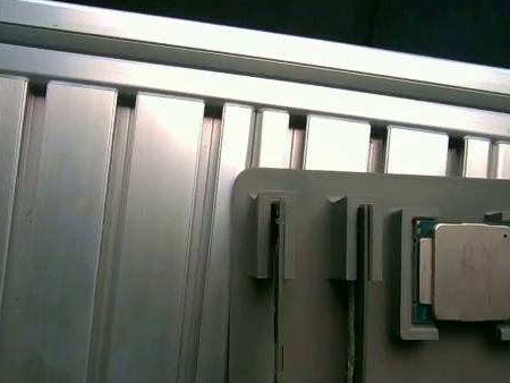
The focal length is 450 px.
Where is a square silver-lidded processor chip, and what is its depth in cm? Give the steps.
Position in the image: (473, 284)
Opposite edges: (473, 224), (473, 321)
Size in pixels = 321 - 224 = 97 px
Actual size ≈ 4.2 cm
Depth = focal length × actual size / size in pixels = 450 × 4.2 / 97 = 19.5 cm
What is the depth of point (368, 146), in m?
0.214
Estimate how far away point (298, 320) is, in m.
0.200
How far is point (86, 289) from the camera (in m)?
0.200
